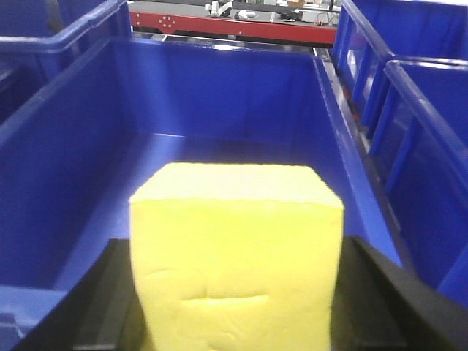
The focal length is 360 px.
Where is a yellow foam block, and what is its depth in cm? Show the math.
Pixel: (236, 243)
Edge pixels: (131, 257), (338, 257)
Span in pixels = 338 - 131 = 207 px
Actual span ≈ 4.8 cm
Distance = focal length * actual span / span in pixels = 360 * 4.8 / 207 = 8.3 cm
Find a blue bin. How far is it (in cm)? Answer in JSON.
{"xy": [140, 105], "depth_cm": 64.0}
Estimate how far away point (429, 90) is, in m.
0.589
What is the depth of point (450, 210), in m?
0.398
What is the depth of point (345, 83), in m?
0.897
